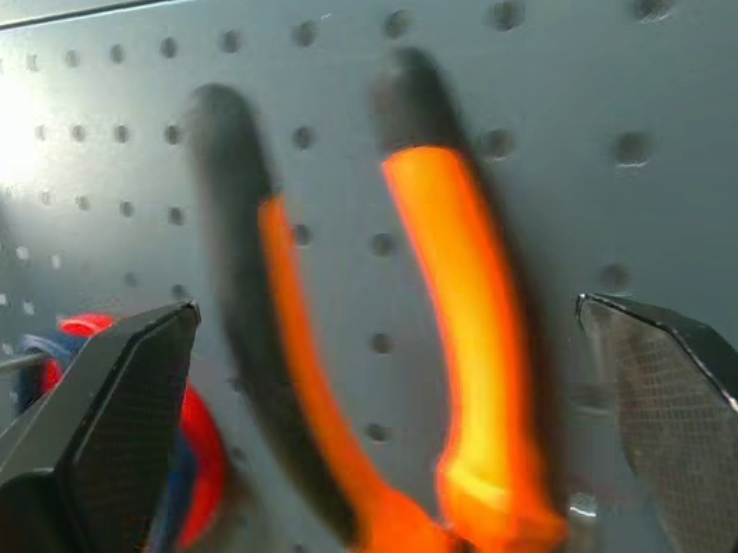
In terms of distance to the camera, between the point at x=161, y=354 and the point at x=32, y=240 the larger belongs to the point at x=32, y=240.
